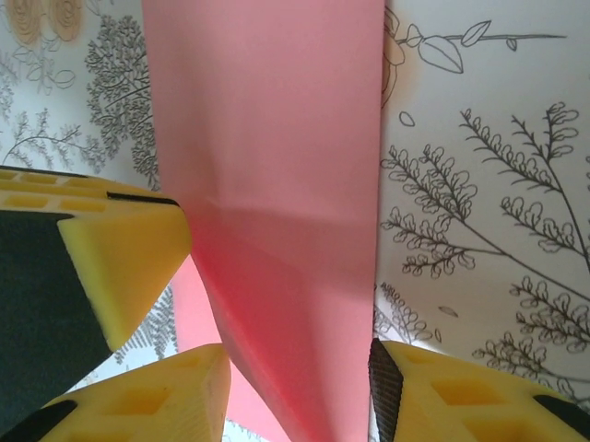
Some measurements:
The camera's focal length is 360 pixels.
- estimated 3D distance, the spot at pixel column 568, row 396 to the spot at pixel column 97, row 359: 0.111 metres.
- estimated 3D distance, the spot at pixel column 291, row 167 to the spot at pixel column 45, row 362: 0.079 metres.
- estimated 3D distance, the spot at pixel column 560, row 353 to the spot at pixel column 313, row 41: 0.099 metres.
